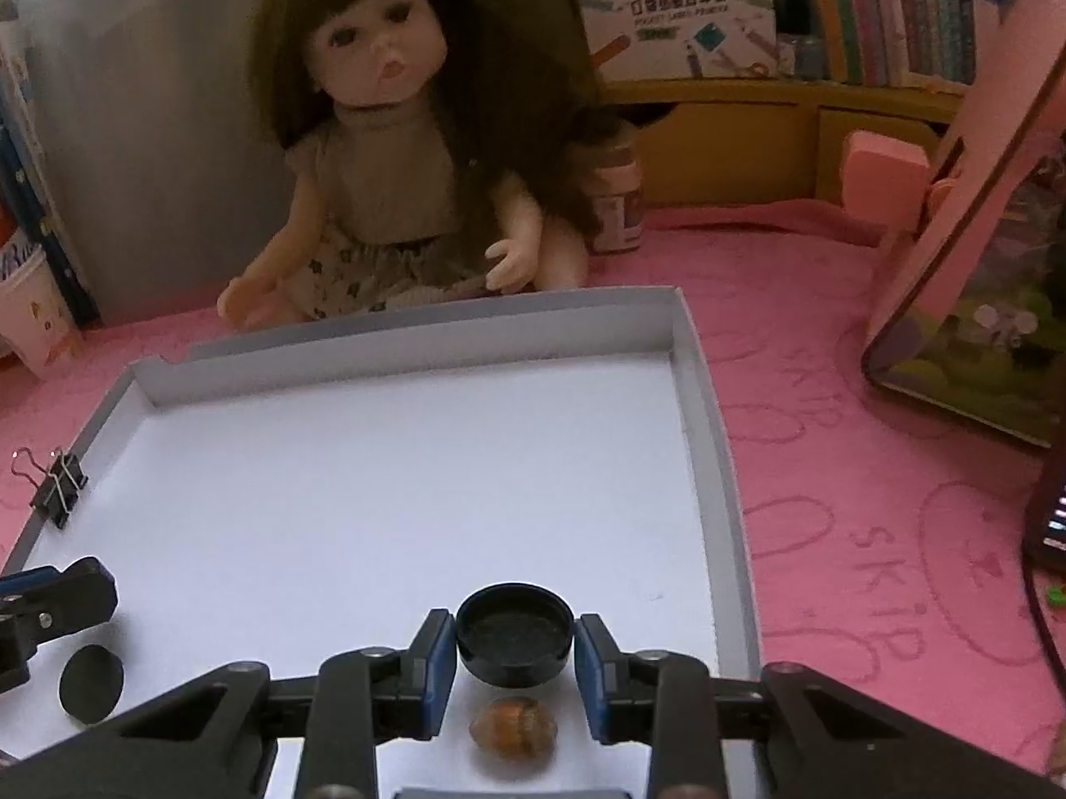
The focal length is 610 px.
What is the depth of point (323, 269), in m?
0.331
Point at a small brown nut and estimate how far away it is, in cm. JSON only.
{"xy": [515, 728], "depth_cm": 15.8}
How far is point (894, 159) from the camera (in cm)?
19.4
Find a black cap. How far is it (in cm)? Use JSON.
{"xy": [515, 631], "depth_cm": 16.6}
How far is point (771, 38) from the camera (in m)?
0.269
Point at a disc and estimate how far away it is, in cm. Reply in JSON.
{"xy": [92, 683], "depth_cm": 19.2}
